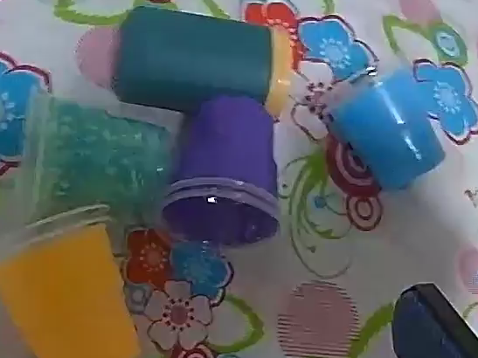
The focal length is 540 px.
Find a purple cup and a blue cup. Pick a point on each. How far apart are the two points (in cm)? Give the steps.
Purple cup: at (216, 192), depth: about 27.1 cm
Blue cup: at (377, 113), depth: about 33.9 cm
Gap across the image: about 12.3 cm
Depth gap = 33.9 - 27.1 = 6.8 cm
Straight-line distance = sqrt(gap across the image^2 + depth gap^2) = sqrt(12.3^2 + 6.8^2) = 14.1 cm
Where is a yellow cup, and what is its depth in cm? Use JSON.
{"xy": [56, 278], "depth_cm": 24.7}
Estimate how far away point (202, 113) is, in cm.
32.5
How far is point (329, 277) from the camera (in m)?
0.335
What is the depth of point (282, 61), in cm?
33.9
